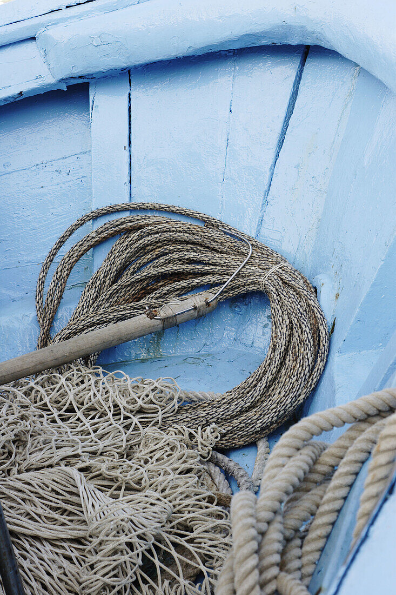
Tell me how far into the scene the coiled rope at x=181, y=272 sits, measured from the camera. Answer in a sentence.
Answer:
The coiled rope at x=181, y=272 sits about 97.5 cm away.
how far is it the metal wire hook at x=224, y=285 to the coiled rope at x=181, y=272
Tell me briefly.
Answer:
About 6.5 cm apart.
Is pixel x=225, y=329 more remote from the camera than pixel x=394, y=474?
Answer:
Yep.
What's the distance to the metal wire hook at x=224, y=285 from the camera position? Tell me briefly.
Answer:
94.9 cm, roughly.
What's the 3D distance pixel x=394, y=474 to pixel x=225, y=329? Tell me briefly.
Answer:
Looks like 51.0 cm.
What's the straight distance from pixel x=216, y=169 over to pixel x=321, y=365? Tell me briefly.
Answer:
~30.5 cm
